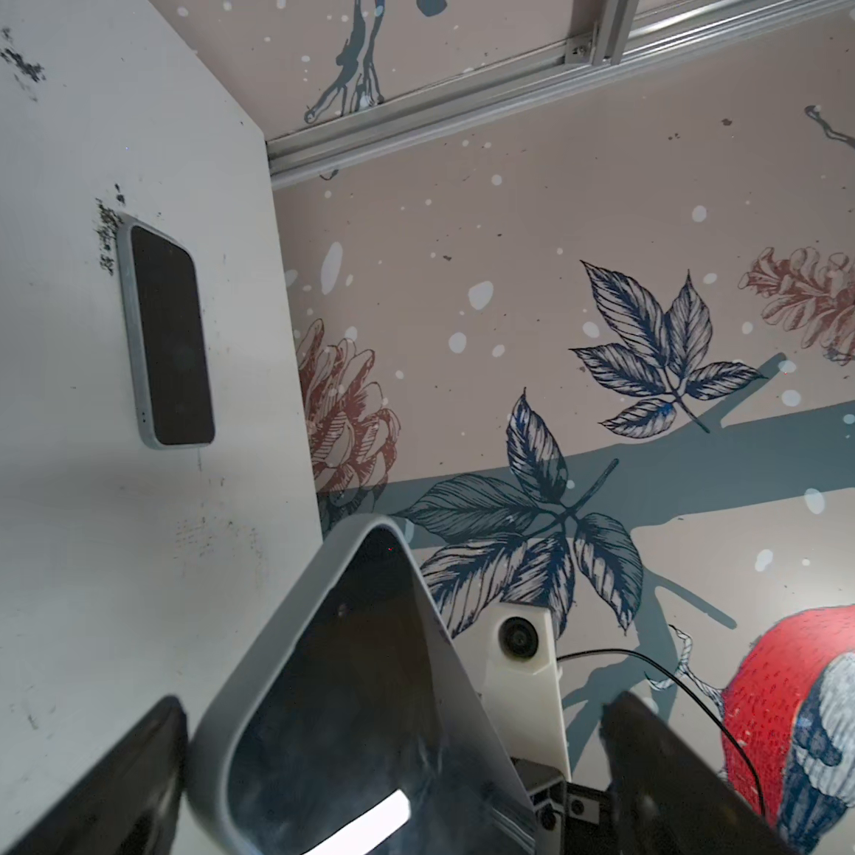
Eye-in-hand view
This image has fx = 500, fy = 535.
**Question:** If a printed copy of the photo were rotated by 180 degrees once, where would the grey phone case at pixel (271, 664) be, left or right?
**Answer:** right

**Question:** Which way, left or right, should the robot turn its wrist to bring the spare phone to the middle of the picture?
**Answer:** left

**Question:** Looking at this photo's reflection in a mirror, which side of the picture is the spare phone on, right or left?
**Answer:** right

